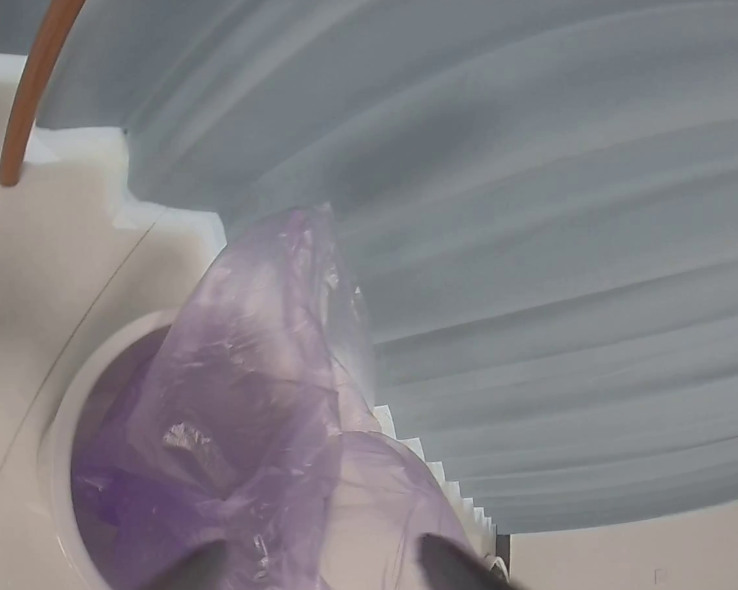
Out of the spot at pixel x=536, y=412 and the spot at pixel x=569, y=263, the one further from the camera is the spot at pixel x=536, y=412.
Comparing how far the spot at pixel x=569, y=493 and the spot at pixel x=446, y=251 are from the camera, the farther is the spot at pixel x=569, y=493.
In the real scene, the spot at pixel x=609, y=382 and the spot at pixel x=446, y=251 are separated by 439 mm, point to point.
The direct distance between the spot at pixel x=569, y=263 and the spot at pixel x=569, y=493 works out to 1070 mm.
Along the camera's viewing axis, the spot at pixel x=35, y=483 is 199 mm out.
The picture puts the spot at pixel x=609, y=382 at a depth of 595 mm.
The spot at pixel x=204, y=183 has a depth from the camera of 430 mm.
